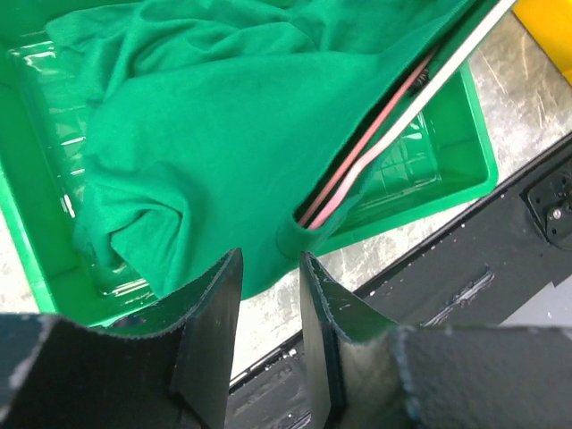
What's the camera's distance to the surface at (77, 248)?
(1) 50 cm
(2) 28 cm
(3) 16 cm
(2) 28 cm
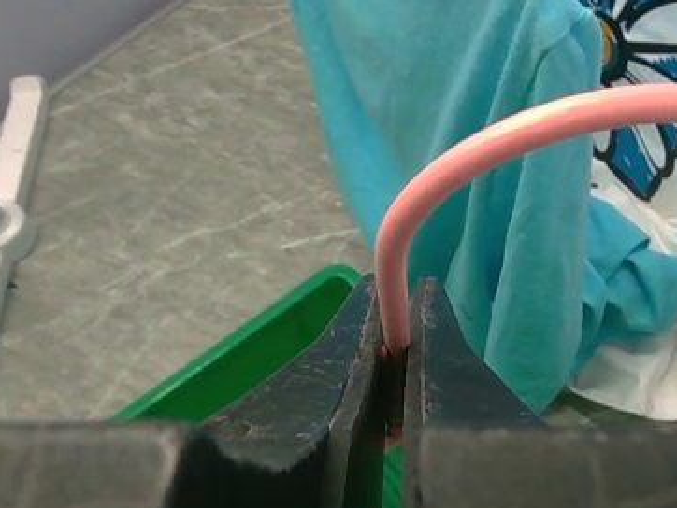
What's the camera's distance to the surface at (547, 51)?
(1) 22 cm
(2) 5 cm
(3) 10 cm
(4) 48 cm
(1) 22 cm
